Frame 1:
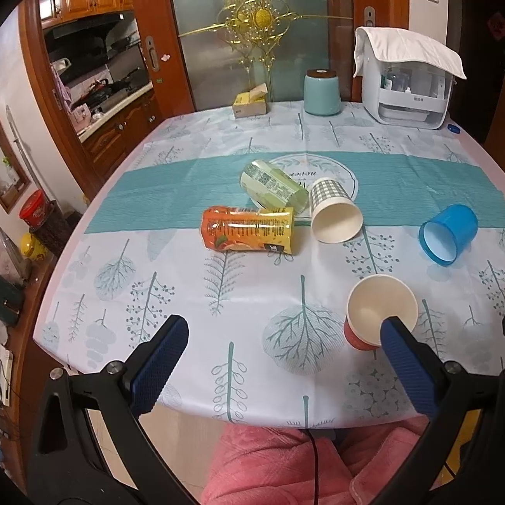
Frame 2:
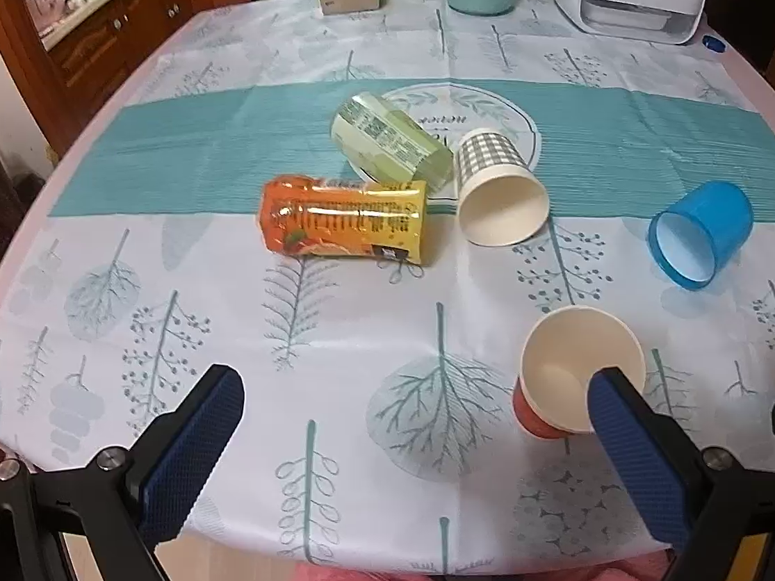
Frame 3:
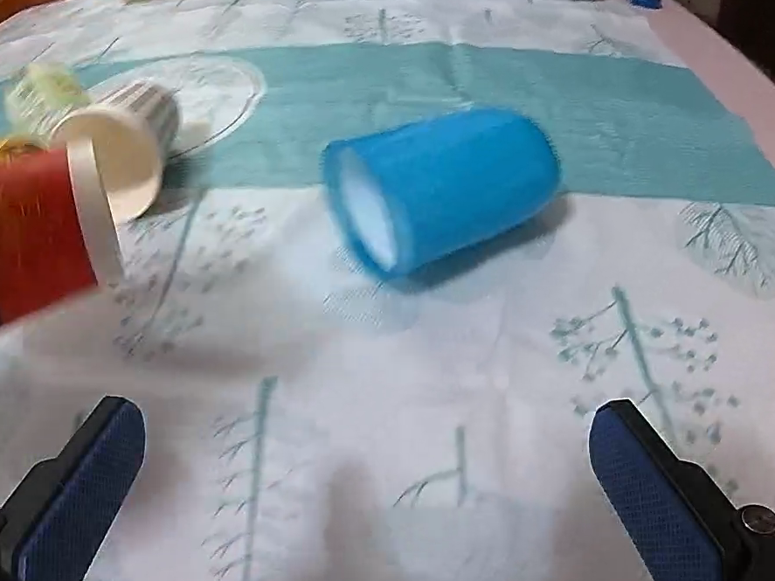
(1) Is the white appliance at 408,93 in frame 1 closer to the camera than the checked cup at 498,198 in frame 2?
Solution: nope
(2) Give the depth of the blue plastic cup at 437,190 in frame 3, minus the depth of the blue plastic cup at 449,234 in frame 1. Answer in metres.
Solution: -0.047m
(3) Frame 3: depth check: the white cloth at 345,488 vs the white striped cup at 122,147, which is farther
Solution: the white striped cup
